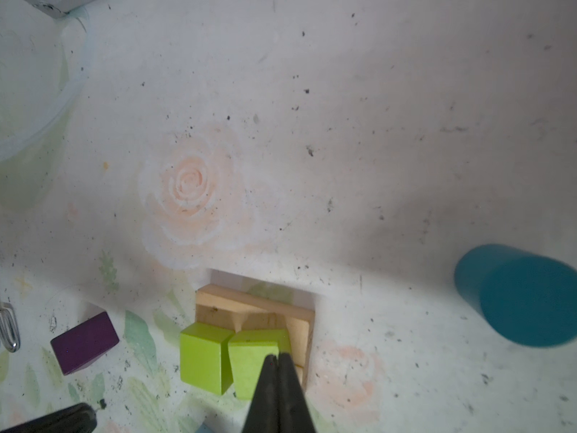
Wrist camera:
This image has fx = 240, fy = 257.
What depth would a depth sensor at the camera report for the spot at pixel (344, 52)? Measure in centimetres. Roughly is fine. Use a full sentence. The spot at pixel (344, 52) has a depth from the camera of 13 centimetres.
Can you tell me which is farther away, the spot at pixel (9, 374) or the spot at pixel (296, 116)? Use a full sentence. Comparing how far the spot at pixel (9, 374) and the spot at pixel (296, 116) are from the camera, the farther is the spot at pixel (9, 374).
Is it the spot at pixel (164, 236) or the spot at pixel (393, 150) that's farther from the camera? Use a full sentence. Of the two, the spot at pixel (164, 236) and the spot at pixel (393, 150), the farther is the spot at pixel (164, 236).
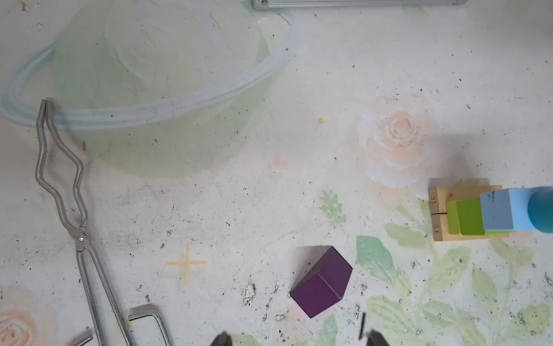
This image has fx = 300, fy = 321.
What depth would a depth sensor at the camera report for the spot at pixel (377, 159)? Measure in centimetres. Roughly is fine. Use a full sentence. The spot at pixel (377, 159) has a depth from the camera of 30 centimetres.
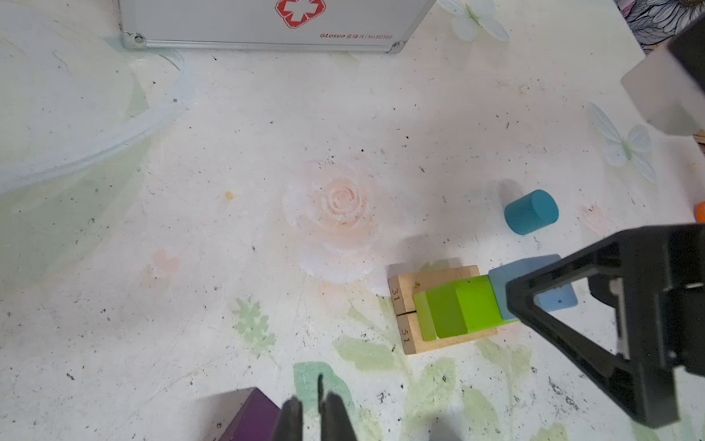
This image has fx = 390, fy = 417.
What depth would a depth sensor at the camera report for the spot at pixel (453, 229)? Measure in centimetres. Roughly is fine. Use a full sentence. The spot at pixel (453, 229) has a depth from the camera of 34 centimetres.
